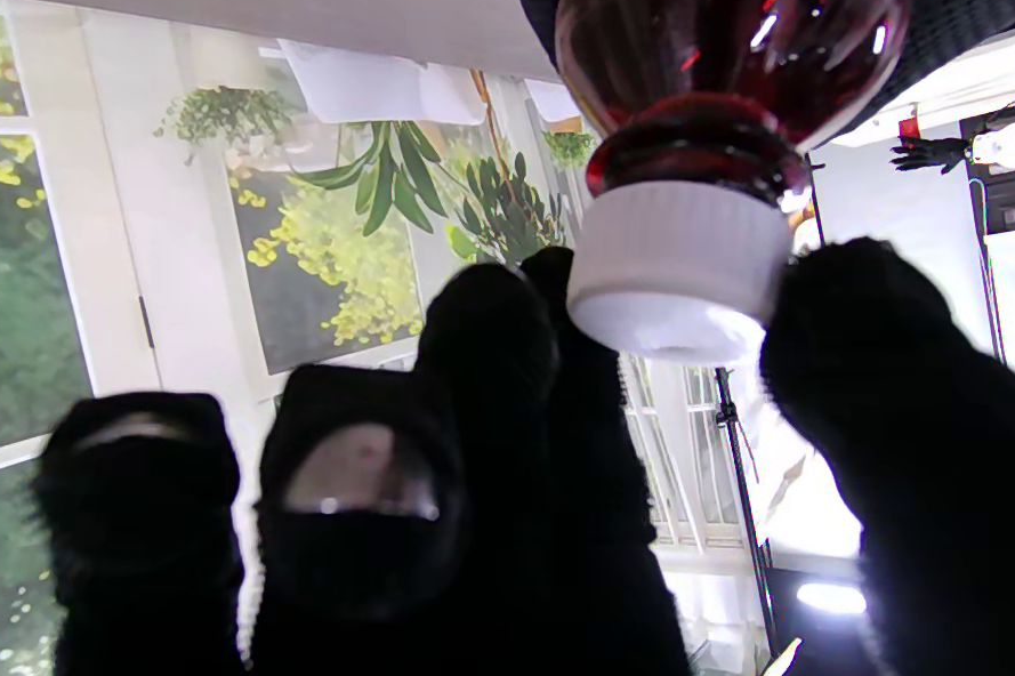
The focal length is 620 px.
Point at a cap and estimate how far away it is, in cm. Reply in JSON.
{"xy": [677, 272], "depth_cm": 8.0}
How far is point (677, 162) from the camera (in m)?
0.086
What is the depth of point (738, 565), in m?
1.295
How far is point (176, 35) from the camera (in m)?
0.480
